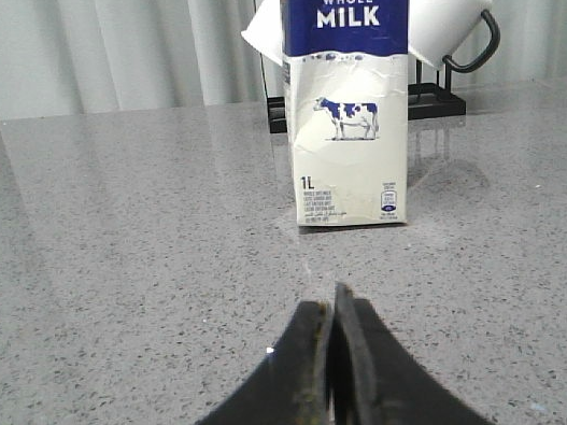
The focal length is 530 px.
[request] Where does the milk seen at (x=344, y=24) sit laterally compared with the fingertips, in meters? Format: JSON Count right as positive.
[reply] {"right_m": 0.012}
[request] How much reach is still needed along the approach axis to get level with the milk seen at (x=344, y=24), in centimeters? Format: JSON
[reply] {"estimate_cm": 22.2}
